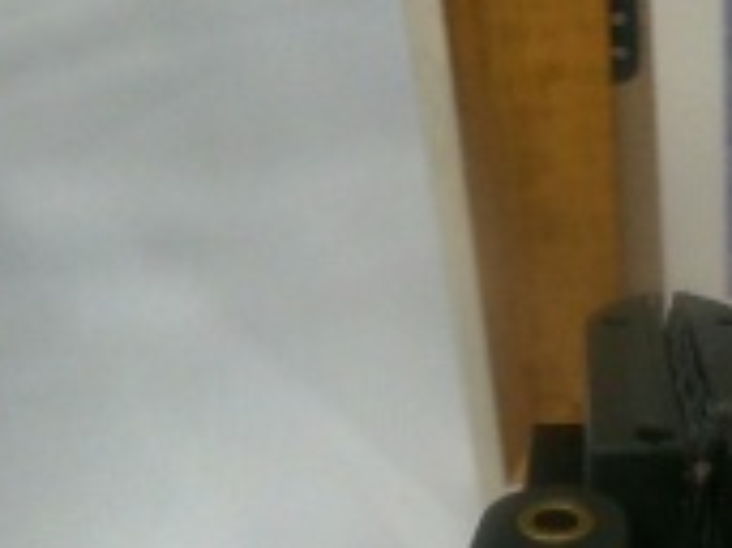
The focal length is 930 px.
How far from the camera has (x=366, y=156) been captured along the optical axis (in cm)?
23.5

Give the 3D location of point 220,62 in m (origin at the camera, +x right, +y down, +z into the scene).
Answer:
(-0.037, -0.056, 0.265)

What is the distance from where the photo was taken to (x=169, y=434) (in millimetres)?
196

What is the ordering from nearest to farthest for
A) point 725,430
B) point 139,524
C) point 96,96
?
1. point 725,430
2. point 139,524
3. point 96,96

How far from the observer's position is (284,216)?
0.743ft

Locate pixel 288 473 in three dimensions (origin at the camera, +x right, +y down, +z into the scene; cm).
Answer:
(-1.4, 3.9, 18.5)

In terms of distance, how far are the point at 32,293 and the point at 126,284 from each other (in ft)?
0.068

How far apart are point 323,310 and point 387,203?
33mm

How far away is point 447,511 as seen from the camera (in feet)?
0.570

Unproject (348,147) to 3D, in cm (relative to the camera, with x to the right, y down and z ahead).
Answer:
(-0.3, -3.1, 23.7)

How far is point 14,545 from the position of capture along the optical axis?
0.615 feet

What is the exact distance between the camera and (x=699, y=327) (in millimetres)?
93

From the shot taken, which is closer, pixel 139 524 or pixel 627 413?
pixel 627 413

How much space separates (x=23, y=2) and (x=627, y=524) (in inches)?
10.62

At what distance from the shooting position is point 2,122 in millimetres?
263

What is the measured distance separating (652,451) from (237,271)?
0.154 meters

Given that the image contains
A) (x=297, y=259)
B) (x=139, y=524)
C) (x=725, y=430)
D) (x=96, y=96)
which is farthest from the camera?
(x=96, y=96)

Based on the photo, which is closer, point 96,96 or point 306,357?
point 306,357

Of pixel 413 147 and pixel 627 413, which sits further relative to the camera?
pixel 413 147

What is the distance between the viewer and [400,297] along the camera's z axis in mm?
206

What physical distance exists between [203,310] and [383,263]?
0.130 feet

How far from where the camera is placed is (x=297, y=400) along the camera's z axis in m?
0.195

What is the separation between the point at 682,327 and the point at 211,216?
15.1 cm
